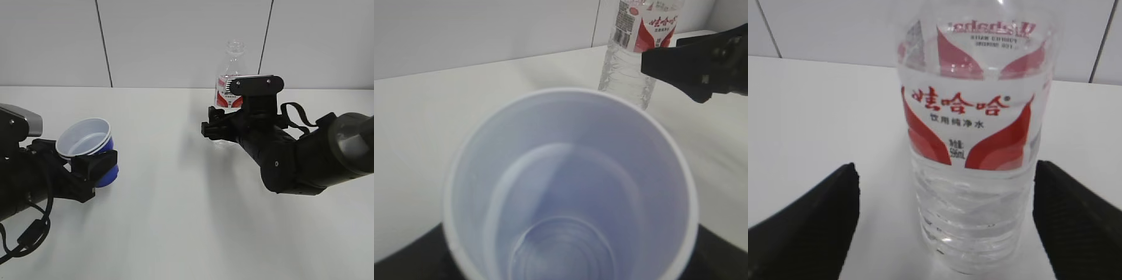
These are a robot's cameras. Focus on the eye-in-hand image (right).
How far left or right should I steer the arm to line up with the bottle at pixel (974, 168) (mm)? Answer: It comes to 13 millimetres to the right.
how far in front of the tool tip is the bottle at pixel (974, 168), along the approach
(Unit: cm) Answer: That'd be 0.9 centimetres.
